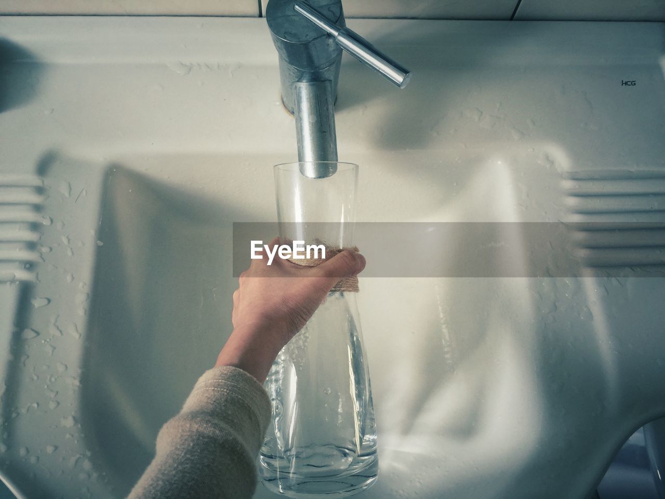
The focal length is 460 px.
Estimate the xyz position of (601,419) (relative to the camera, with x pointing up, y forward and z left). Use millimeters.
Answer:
(-158, 425, -251)

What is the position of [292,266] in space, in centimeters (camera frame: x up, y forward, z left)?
(-2, 45, 4)

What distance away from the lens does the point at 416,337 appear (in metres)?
0.55

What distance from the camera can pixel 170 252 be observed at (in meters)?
0.57

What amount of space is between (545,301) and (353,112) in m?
0.30

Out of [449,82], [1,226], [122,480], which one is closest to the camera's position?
[122,480]

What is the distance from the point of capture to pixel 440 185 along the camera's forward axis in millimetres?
583

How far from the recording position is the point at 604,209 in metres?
0.50

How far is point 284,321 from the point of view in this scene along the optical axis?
0.43m

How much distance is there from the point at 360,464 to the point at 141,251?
341mm

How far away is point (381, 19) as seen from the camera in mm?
569

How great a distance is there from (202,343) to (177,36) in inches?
14.6

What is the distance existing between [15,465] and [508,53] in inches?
26.4

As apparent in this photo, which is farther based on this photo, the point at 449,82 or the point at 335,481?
the point at 449,82

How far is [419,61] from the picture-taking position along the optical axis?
567mm

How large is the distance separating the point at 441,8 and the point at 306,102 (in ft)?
0.82

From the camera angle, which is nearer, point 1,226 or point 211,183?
point 1,226

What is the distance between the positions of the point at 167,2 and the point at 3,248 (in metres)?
0.33

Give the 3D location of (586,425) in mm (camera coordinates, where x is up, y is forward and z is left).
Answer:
(-164, 425, -236)

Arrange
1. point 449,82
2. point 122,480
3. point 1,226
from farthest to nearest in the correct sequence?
point 449,82 → point 1,226 → point 122,480

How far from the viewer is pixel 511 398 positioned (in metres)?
0.46

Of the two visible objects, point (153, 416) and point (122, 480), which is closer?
point (122, 480)

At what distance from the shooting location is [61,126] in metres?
0.52
